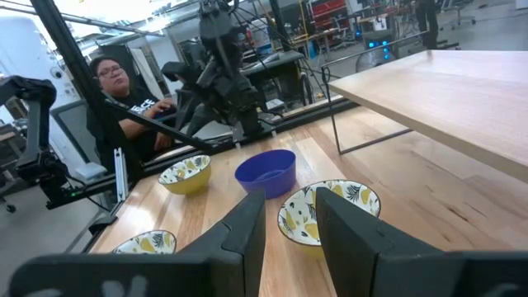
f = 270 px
**Question:** What is the lateral distance, with direction, from the gripper tips to the patterned mini bowl at [154, 242], in mm? Answer in JSON. Count right as positive.
**Answer:** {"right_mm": -167}

**Question:** After going 500 millimeters forward, am I still short of the patterned mini bowl at [154, 242]? Answer in JSON.
**Answer:** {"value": false}

**Question:** Going 200 millimeters along the direction the fingers point: short of the blue bowl at [274, 178] still? Answer in JSON.
**Answer:** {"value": true}

